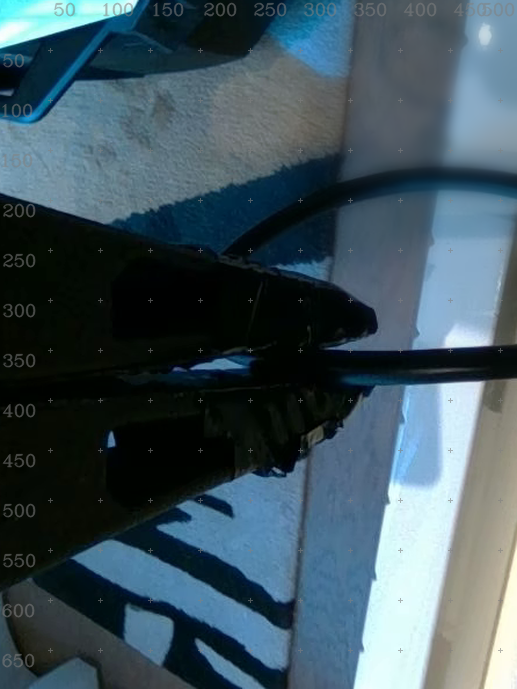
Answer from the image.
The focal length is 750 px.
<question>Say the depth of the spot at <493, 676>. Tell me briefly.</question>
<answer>Approximately 23.8cm.</answer>
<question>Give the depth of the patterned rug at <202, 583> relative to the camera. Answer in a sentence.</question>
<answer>It's 83.4cm away.</answer>
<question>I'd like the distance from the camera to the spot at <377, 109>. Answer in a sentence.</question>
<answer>The spot at <377, 109> sits about 61.0cm away.</answer>
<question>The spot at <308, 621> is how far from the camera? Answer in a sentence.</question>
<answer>I'd say 76.3cm.</answer>
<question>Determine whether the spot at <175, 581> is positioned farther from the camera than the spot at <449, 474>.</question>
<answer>yes</answer>
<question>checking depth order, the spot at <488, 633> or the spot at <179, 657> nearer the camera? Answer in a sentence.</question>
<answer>It's the spot at <488, 633>.</answer>
